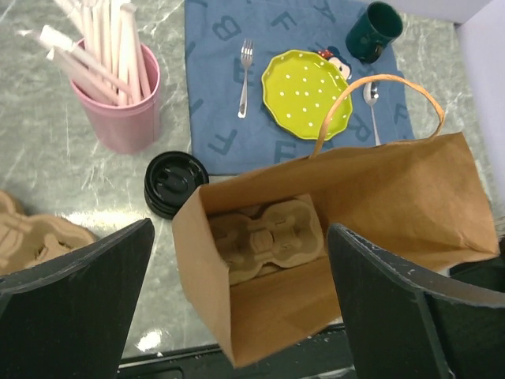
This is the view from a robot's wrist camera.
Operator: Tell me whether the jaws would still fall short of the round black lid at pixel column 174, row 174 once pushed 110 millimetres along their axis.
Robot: yes
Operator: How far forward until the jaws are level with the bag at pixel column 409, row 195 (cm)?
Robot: 14.6 centimetres
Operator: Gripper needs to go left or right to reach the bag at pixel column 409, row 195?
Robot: right
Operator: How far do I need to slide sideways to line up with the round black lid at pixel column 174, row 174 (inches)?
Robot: left: 4.3 inches
